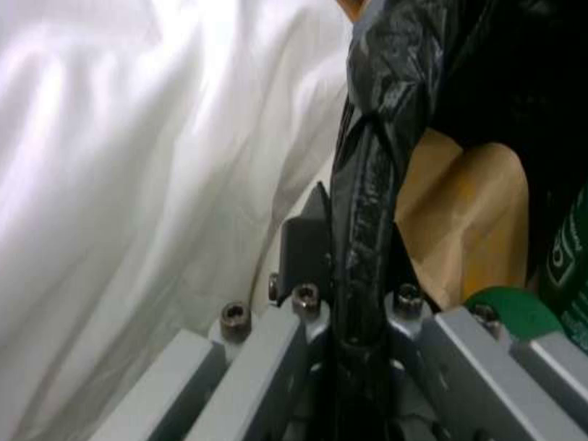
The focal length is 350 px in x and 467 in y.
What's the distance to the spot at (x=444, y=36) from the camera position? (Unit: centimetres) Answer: 8.1 centimetres
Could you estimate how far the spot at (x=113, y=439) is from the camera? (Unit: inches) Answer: 2.4 inches
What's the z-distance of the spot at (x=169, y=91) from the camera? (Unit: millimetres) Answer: 179 millimetres
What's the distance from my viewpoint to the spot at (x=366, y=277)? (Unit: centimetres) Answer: 8.0 centimetres
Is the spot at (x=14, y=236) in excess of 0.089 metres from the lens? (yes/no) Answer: Yes
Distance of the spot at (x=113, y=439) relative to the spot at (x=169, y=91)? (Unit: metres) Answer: 0.144 metres
